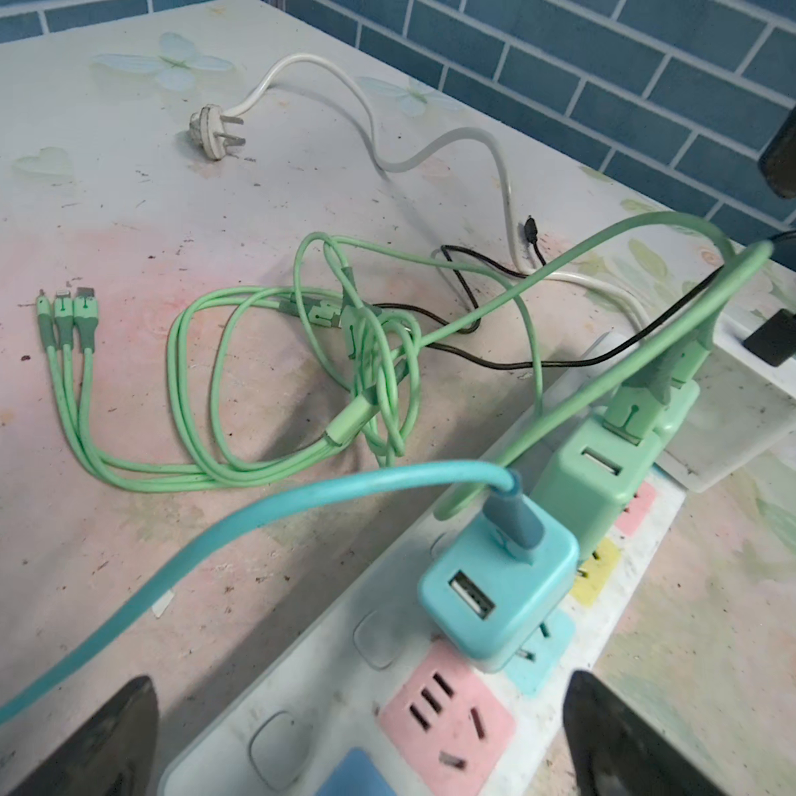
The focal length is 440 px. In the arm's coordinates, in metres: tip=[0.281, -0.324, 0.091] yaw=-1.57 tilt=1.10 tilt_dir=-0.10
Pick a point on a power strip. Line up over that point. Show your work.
Power strip: at (305, 733)
Going straight down, the gripper lands at: (321, 721)
Error right in the picture: about -0.004 m
Error up in the picture: about -0.004 m
Picture right, in the arm's axes = (cos(yaw), sin(yaw)) = (cos(-1.57), sin(-1.57)) = (0.001, -1.000)
Picture up, in the arm's axes = (-sin(yaw), cos(yaw)) = (1.000, 0.001)
Move = error right * picture right + error up * picture up = -0.004 * (0.001, -1.000) + (-0.004) * (1.000, 0.001) = (-0.004, 0.004) m
New position = tip + move = (0.281, -0.324) + (-0.004, 0.004) = (0.277, -0.320) m
Length of the move = sqrt((-0.004)^2 + 0.004^2) = 0.006 m
Lined up before the move (within 0.02 m)? 0.006 < 0.02, so yes
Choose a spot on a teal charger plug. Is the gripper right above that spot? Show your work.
Teal charger plug: at (500, 578)
Going straight down, the gripper lands at: (321, 721)
Error right in the picture: about 0.040 m
Error up in the picture: about 0.025 m
Picture right, in the arm's axes = (cos(yaw), sin(yaw)) = (cos(-1.57), sin(-1.57)) = (0.001, -1.000)
Picture up, in the arm's axes = (-sin(yaw), cos(yaw)) = (1.000, 0.001)
Move = error right * picture right + error up * picture up = 0.040 * (0.001, -1.000) + 0.025 * (1.000, 0.001) = (0.025, -0.040) m
New position = tip + move = (0.281, -0.324) + (0.025, -0.040) = (0.306, -0.364) m
Length of the move = sqrt(0.025^2 + (-0.040)^2) = 0.047 m
Lined up (within 0.02 m)? 0.047 >= 0.02, so no
